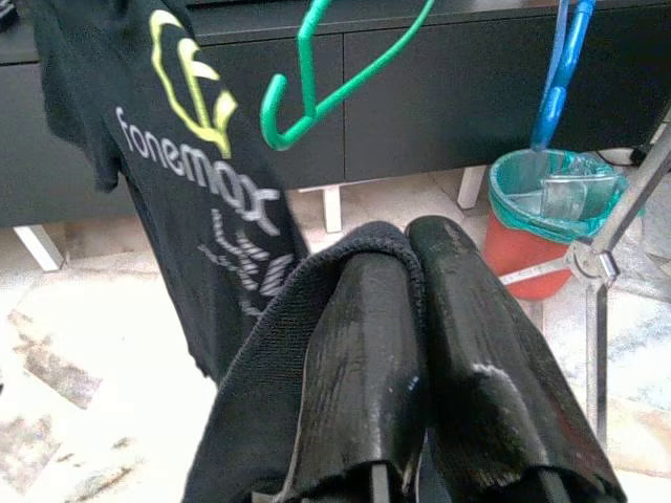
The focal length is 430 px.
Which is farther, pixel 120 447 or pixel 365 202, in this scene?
pixel 365 202

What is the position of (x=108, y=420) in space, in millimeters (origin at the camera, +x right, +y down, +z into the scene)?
(-442, 339, 816)

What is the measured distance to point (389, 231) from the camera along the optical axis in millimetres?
85

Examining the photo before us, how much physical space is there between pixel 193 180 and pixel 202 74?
7.9 centimetres

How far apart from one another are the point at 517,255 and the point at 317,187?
454mm

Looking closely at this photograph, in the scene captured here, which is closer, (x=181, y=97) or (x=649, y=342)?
(x=181, y=97)

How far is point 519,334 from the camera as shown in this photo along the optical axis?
0.061 metres

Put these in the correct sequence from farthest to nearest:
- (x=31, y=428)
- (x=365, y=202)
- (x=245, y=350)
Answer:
(x=365, y=202) → (x=31, y=428) → (x=245, y=350)

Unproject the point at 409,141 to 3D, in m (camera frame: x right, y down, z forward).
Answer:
(0.159, -0.226, 0.923)

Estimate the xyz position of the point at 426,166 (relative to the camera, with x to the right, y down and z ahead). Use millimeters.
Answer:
(208, -185, 982)

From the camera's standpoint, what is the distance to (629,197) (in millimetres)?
533

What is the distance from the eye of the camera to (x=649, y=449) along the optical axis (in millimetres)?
750

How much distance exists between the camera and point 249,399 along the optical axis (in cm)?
10.7

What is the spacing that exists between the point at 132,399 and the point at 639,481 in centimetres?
93.4

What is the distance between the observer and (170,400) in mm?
842

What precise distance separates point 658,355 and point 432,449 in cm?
106.1

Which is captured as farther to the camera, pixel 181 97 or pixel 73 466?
pixel 73 466

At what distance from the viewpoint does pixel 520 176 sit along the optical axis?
993mm

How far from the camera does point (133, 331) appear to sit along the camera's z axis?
96.3 centimetres

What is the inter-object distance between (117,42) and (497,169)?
839 millimetres

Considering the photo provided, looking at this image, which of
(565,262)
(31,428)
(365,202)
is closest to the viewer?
(565,262)

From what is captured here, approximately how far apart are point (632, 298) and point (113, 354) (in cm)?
118.6

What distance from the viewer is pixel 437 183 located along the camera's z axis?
1.316 metres
